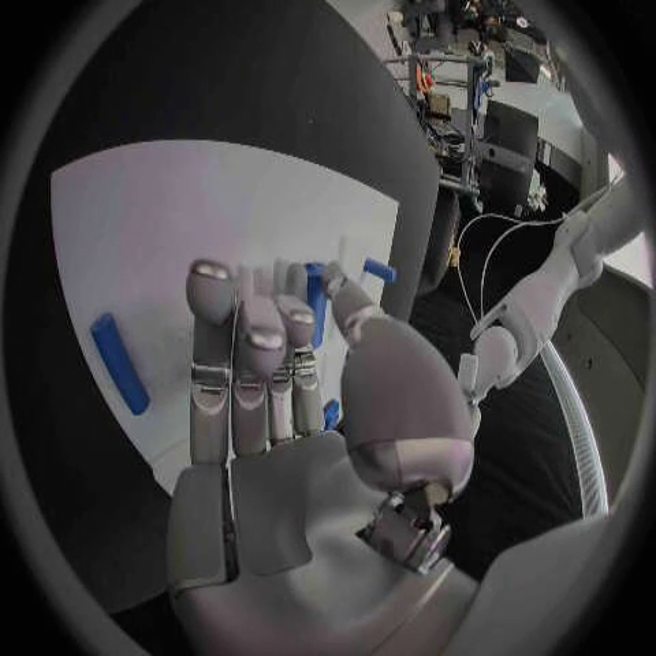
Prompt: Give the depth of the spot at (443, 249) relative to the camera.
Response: 1.101 meters

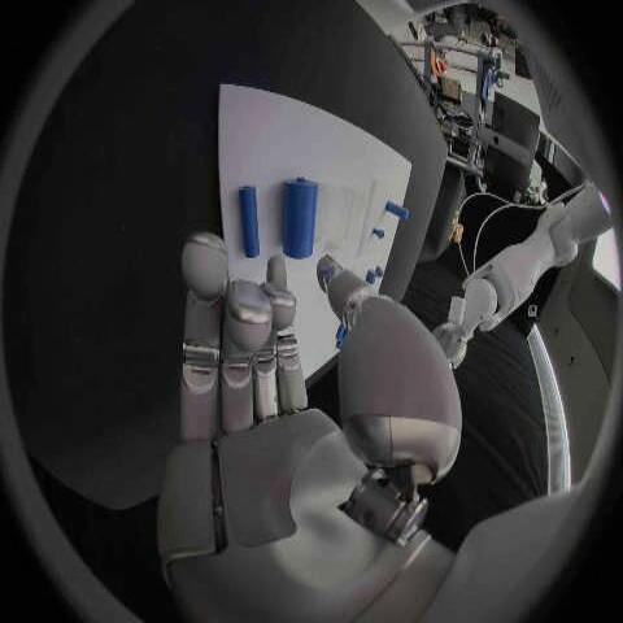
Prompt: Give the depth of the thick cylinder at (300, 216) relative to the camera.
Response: 0.145 meters

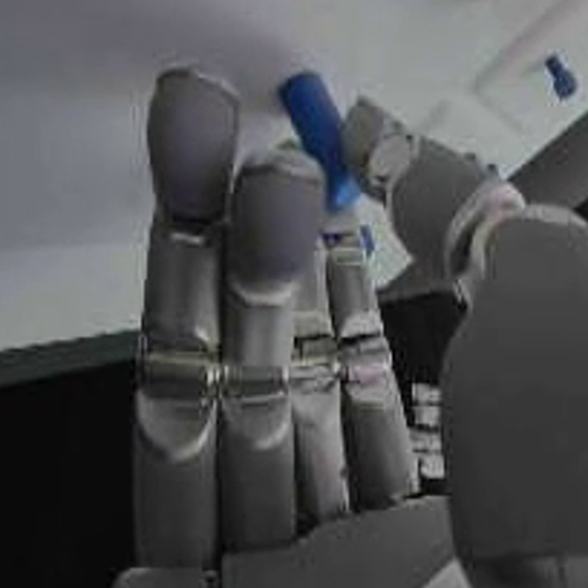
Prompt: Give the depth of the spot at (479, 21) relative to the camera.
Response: 0.139 meters

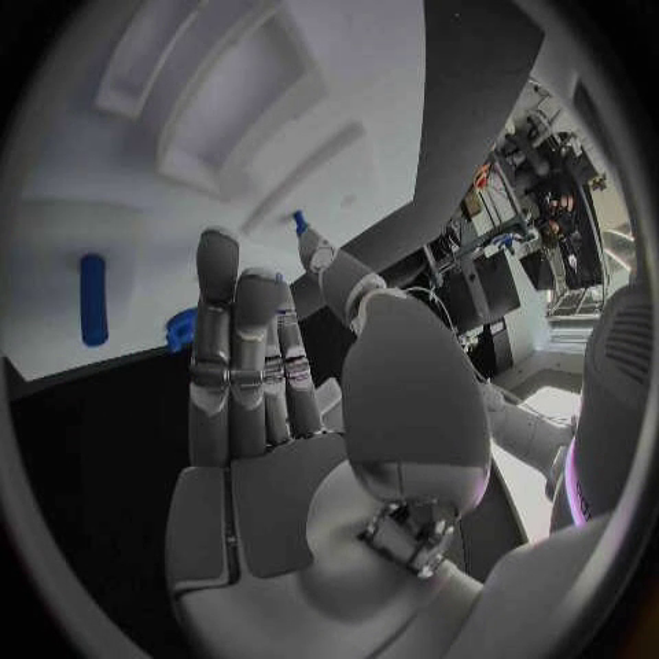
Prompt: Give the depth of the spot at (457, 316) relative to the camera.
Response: 1.022 meters

